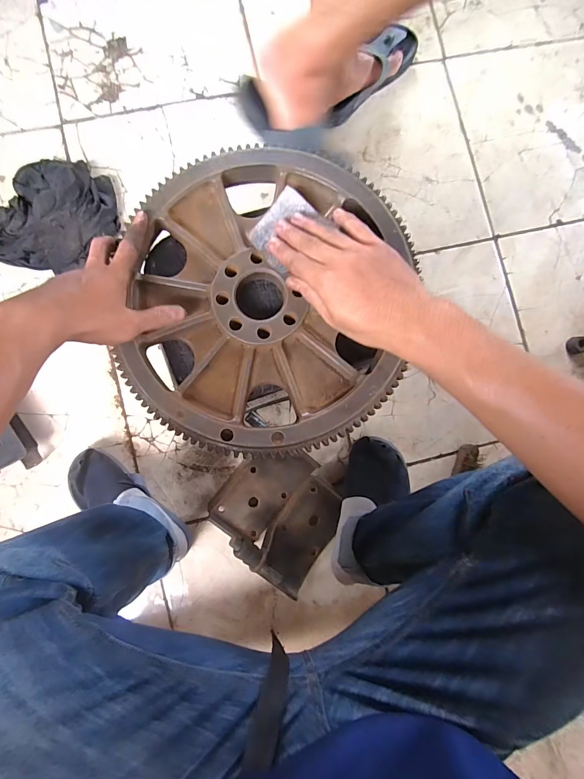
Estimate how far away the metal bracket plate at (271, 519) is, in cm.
64.1
